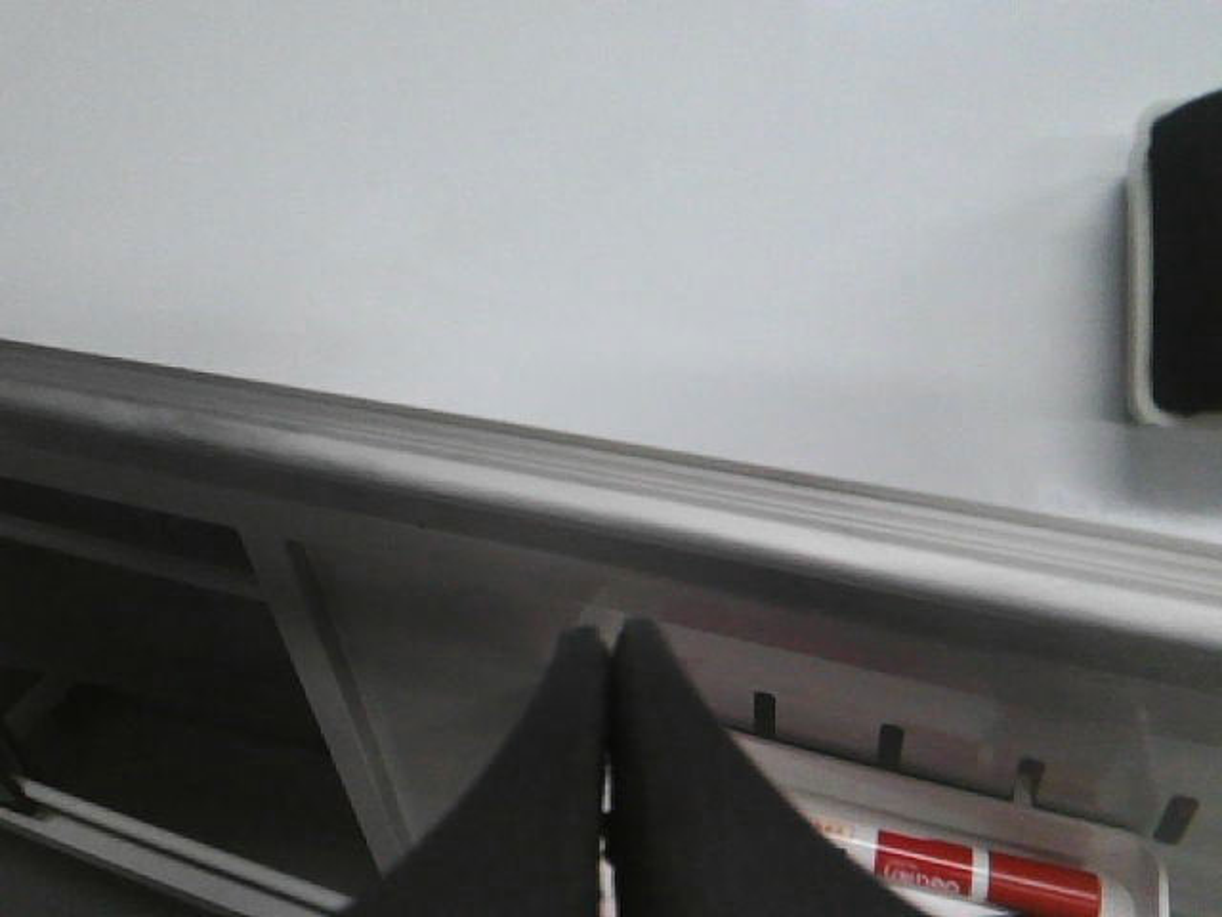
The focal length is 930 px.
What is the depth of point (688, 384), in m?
0.216
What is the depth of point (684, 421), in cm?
21.5
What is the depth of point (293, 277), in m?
0.247
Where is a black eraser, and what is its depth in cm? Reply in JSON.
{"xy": [1182, 258], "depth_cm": 16.7}
